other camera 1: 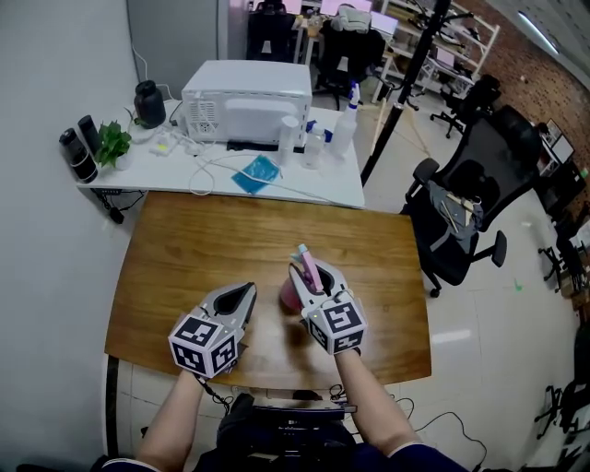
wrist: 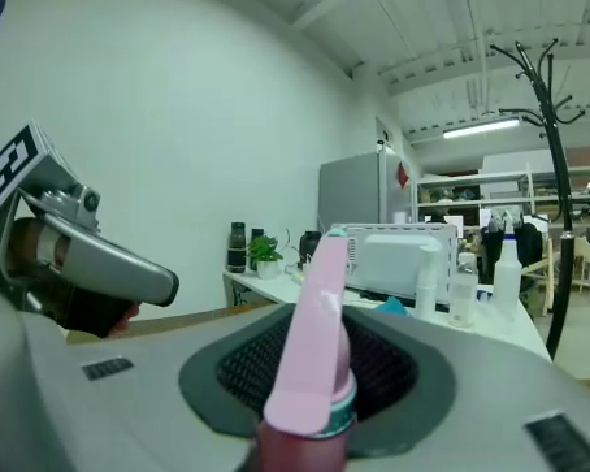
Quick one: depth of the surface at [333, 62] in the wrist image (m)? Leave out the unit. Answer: 1.46
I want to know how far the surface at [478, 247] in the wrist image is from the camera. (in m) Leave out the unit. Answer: 1.70
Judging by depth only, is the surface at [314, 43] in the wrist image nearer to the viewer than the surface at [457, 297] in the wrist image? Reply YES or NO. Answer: NO
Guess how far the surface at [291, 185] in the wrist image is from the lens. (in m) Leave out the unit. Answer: 1.25
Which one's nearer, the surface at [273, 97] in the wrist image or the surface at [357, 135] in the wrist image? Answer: surface at [273, 97] in the wrist image
